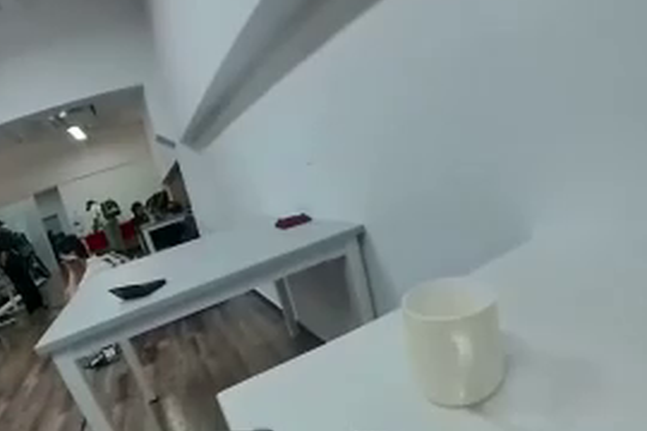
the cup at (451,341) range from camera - 27 centimetres
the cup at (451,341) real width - 8 centimetres
